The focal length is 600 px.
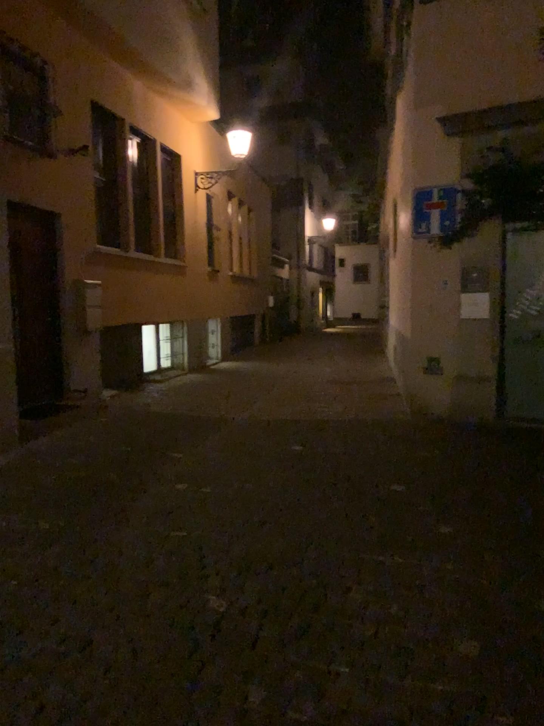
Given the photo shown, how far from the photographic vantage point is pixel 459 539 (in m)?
3.61

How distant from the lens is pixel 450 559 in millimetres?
3367

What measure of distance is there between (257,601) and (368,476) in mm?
2001

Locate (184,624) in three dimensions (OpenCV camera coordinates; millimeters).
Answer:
(-403, 1251, 2803)

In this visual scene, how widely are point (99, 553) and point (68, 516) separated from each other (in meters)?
0.65

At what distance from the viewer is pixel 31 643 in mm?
2621

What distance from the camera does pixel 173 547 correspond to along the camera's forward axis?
359cm

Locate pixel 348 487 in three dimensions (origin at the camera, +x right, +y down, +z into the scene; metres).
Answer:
(0.59, 1.00, 4.55)

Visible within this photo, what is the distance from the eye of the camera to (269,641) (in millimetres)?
2664

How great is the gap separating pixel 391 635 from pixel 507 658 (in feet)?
1.58

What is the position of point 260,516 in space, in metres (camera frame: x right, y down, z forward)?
(-0.07, 1.08, 4.05)

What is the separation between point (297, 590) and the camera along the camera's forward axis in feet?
10.1

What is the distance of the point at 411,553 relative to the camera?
11.3 ft

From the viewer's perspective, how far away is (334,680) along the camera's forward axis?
2.40 meters

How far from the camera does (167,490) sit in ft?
15.1
